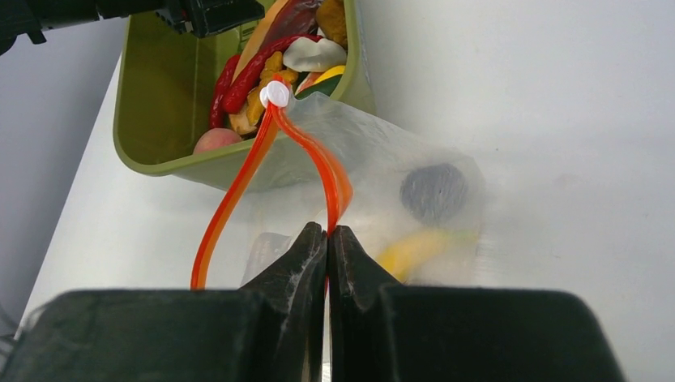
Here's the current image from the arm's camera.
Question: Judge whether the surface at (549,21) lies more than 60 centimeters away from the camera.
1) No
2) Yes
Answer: 1

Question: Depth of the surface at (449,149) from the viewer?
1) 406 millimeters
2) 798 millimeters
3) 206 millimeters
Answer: 1

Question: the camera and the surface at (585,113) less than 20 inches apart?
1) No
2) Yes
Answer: 2

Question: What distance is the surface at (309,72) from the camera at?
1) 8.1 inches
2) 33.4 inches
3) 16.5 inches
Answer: 3

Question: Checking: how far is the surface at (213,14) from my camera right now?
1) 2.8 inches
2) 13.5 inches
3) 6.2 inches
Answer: 2

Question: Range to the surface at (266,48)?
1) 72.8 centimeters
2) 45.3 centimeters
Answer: 2

